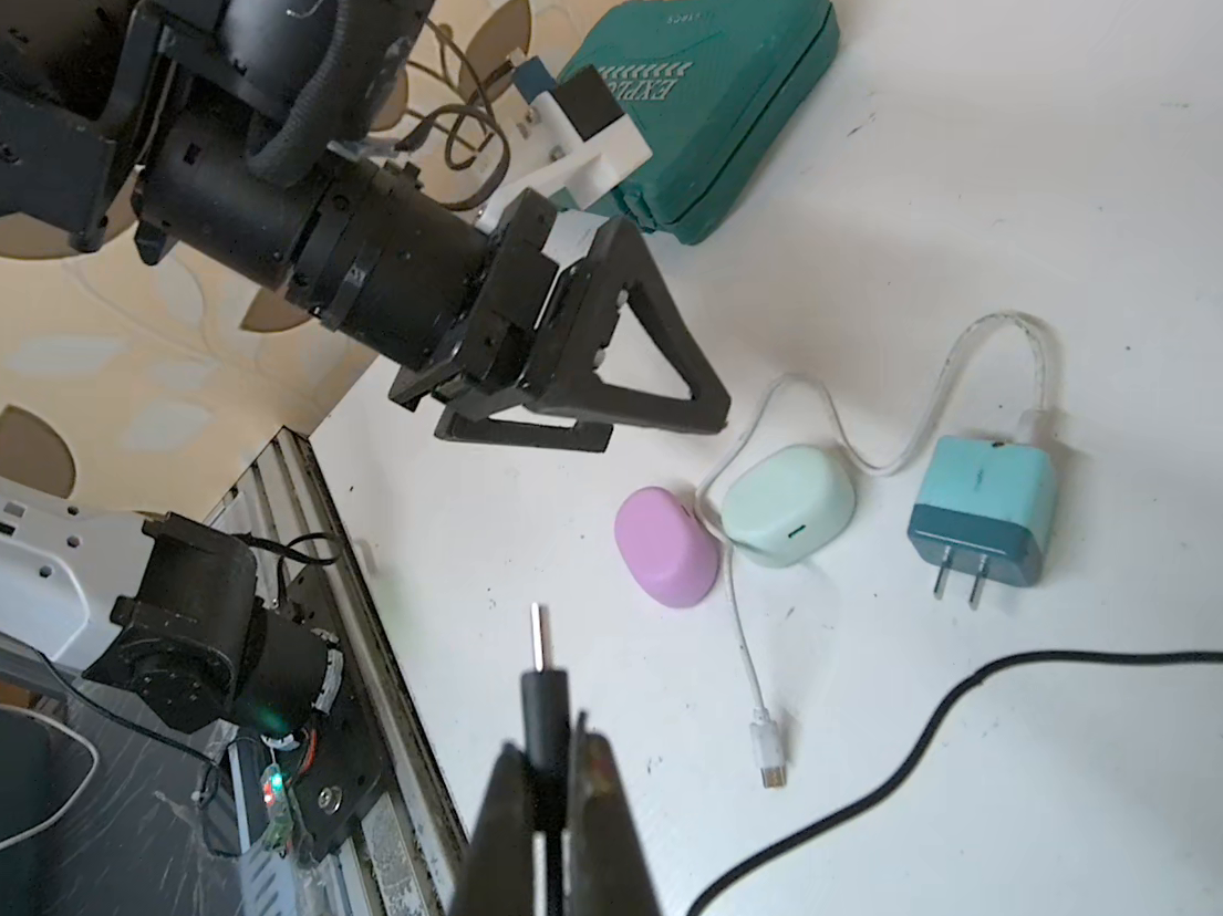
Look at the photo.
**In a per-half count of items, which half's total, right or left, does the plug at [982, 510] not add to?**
left

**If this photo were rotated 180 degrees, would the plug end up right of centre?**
no

